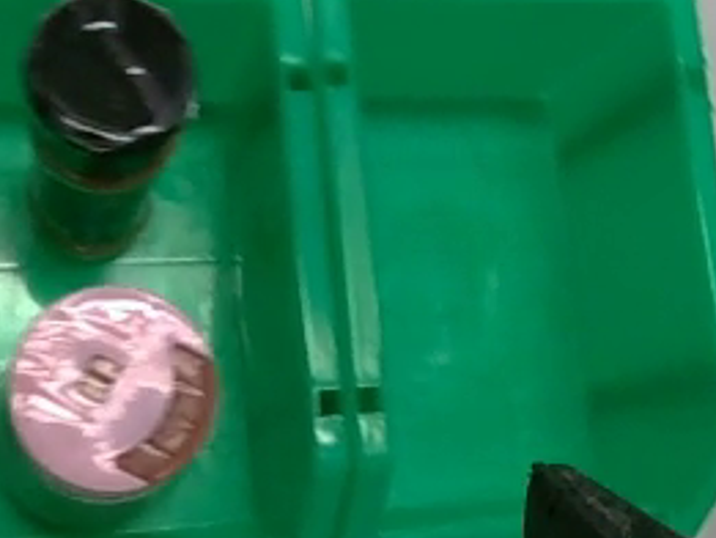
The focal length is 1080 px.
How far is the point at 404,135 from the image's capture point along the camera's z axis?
1.269ft

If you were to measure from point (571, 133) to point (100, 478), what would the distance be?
228mm

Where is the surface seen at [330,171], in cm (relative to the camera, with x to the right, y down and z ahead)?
(-0.8, -2.6, 29.2)

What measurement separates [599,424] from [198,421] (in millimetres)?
180

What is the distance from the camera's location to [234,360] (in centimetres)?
35.0

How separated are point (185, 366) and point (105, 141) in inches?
2.17

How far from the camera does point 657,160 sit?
34.2cm

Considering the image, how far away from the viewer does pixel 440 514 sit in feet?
1.097

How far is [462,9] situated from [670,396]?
0.132 meters

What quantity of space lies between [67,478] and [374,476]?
88mm

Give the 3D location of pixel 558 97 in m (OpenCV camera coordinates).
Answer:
(0.070, -0.060, 0.396)

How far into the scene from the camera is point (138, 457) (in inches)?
9.08

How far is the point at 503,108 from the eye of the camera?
398mm

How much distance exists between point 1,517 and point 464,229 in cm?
18.4

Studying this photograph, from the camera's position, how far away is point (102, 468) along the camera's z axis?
0.228 metres

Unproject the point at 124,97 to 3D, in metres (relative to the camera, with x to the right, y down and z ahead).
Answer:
(-0.054, -0.039, 0.250)

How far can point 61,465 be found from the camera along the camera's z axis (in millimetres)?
225

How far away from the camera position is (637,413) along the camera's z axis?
1.161ft
